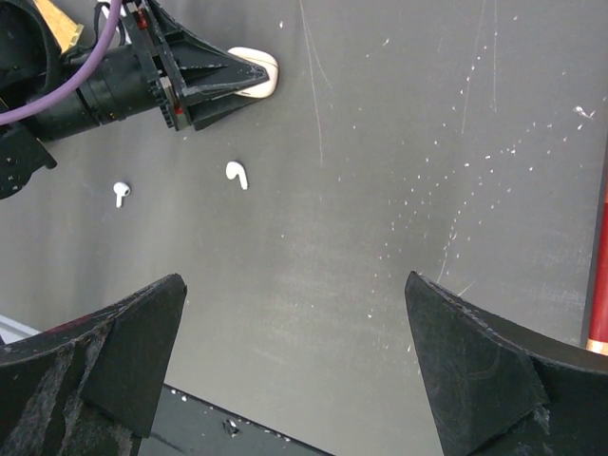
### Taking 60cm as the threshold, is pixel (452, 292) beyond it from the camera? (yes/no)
no

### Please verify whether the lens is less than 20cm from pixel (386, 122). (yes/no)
no

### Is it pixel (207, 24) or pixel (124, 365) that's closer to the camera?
pixel (124, 365)

